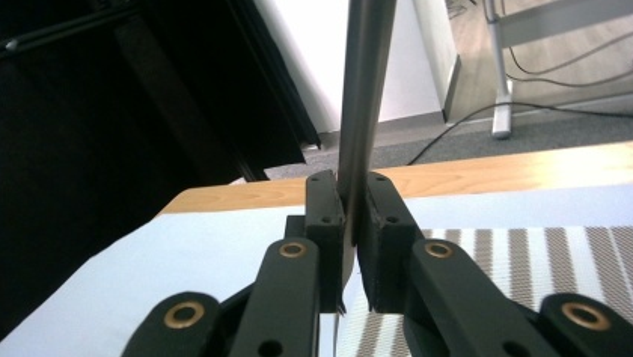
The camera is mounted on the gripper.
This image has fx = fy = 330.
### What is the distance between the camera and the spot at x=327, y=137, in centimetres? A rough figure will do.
210

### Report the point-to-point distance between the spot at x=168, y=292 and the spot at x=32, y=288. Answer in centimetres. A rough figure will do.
100

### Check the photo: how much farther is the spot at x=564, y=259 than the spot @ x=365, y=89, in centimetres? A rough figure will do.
13

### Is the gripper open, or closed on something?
Closed on a metal object

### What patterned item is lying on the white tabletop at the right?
A striped mat

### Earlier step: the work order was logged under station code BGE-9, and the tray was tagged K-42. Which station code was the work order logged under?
BGE-9

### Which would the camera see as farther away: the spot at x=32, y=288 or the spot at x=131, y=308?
spot at x=32, y=288

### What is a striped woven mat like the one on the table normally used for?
It is laid under plates and cutlery to protect the table while eating.

